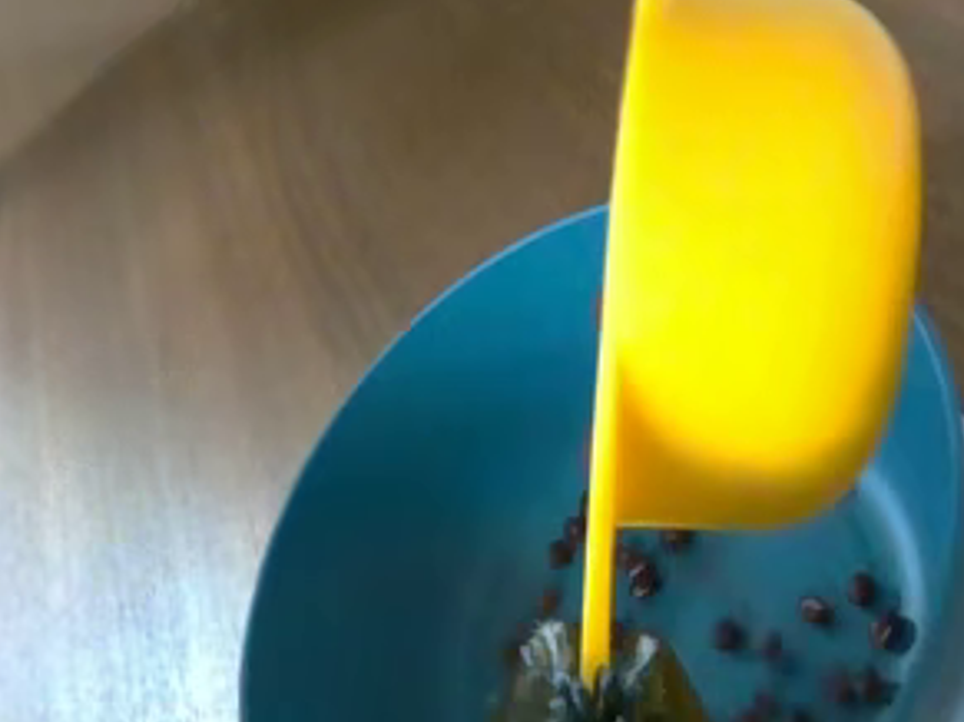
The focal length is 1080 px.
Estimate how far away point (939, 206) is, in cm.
35.5
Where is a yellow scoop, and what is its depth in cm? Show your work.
Pixel: (760, 289)
Edges: (605, 322), (902, 344)
Size in pixels = sqrt((902 - 605)**2 + (344 - 322)**2) = 298 px
Physical size ~ 3.0 cm
Depth = focal length * physical size / size in pixels = 1080 * 3.0 / 298 = 10.9 cm
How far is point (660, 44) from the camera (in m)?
0.105
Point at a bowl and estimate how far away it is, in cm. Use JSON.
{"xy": [405, 577], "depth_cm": 28.1}
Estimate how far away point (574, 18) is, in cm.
55.5
